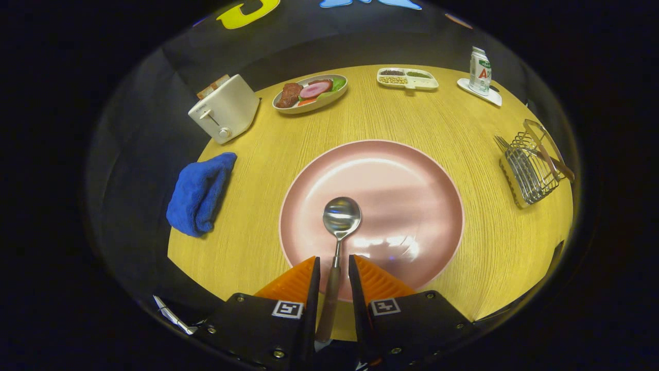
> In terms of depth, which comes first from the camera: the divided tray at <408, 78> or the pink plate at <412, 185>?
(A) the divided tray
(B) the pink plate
B
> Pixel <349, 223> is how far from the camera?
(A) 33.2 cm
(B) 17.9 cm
B
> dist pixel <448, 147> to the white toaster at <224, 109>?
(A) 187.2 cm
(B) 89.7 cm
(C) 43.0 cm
C
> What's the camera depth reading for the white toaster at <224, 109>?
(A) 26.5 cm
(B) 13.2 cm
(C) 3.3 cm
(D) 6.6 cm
A
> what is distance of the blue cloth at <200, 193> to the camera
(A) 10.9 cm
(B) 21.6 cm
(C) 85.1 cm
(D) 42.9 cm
B
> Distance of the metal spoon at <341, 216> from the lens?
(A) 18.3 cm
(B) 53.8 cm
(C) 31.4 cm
A
